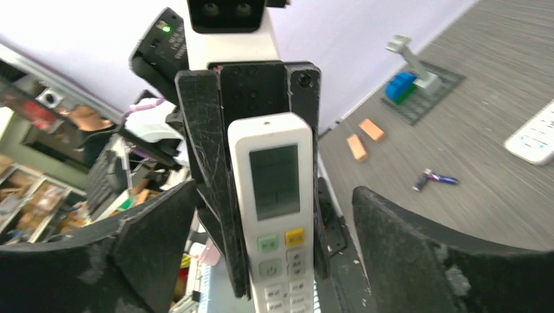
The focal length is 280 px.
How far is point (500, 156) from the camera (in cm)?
40.5
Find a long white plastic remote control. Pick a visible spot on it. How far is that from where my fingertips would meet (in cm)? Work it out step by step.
Where the fingertips would meet: at (272, 189), depth: about 14.9 cm
Long white plastic remote control: at (270, 138), depth: about 11.9 cm
Ahead = object depth - fingertip depth = 11.9 - 14.9 = -3.0 cm
Right of the fingertips: about 0.0 cm
Down from the fingertips: about -2.5 cm
Total distance = sqrt(ahead^2 + right^2 + down^2) = sqrt((-3.0)^2 + 0.0^2 + (-2.5)^2) = 3.9 cm
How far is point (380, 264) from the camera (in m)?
0.11
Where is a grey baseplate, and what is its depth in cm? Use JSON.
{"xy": [418, 104], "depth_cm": 56.1}
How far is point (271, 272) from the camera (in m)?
0.15
